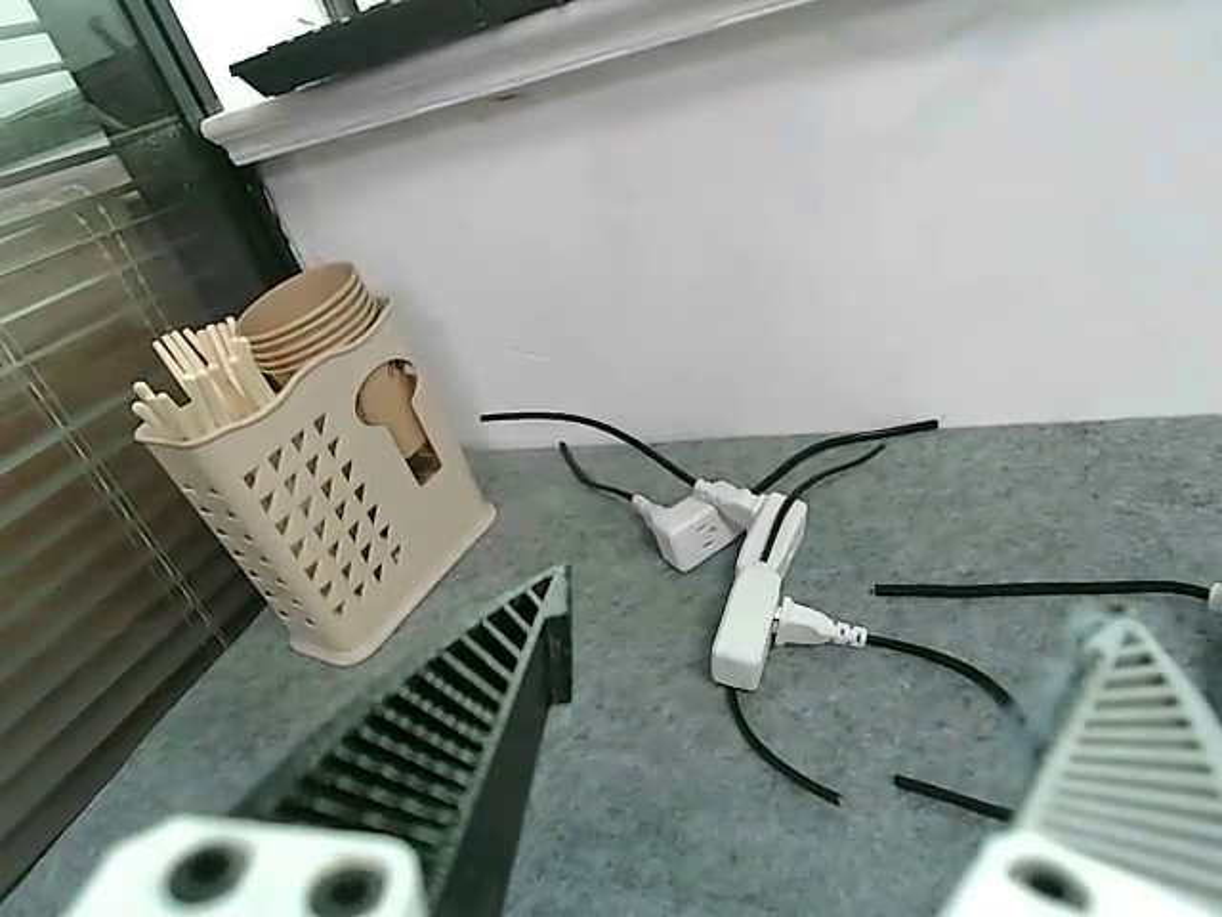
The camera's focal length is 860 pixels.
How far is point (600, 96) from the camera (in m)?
0.445
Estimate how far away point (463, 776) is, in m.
0.090
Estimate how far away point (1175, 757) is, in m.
0.083
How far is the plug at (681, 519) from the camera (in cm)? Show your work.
True size ≈ 3.3 cm
Opposite edges: (655, 538), (707, 502)
Size in the image = √((707 − 655)² + (538 − 502)²) = 63 px
Distance from the camera = focal length × true size / size in the image = 860 × 3.3 / 63 = 45.0 cm
